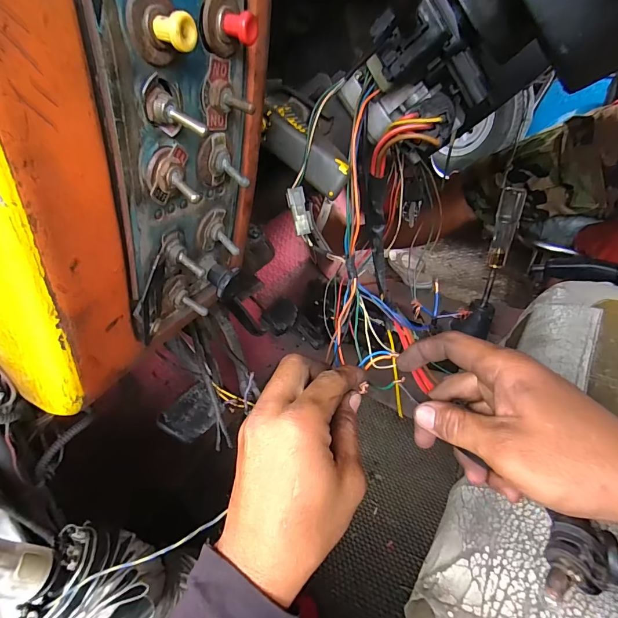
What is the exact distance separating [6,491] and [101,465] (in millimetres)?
344

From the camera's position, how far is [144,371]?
2.162ft

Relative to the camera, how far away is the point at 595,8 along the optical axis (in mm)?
180

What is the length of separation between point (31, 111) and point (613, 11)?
0.265 metres

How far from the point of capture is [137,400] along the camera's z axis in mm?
645

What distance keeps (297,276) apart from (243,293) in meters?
0.369

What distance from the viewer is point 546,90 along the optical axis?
2243 millimetres

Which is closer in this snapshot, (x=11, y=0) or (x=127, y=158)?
(x=11, y=0)

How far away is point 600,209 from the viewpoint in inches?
27.43

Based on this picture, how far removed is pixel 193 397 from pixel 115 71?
0.424 metres

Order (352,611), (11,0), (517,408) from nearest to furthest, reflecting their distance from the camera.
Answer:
(11,0), (517,408), (352,611)

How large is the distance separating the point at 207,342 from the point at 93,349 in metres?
0.254

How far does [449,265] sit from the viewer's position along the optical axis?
1.296m

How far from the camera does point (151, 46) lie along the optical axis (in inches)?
5.80

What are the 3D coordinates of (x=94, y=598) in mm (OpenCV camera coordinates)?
(-162, 219, 276)

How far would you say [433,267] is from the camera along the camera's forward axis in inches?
50.12

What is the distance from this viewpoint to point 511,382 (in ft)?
0.677

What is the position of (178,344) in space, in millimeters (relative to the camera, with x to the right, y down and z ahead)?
(-199, 54, 557)

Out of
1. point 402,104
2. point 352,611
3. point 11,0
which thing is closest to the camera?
point 11,0

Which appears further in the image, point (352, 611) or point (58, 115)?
point (352, 611)

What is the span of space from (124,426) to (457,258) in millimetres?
1184

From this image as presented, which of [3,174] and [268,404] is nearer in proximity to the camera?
[3,174]

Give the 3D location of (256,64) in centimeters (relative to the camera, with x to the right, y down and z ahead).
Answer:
(-3.0, -14.0, 20.8)
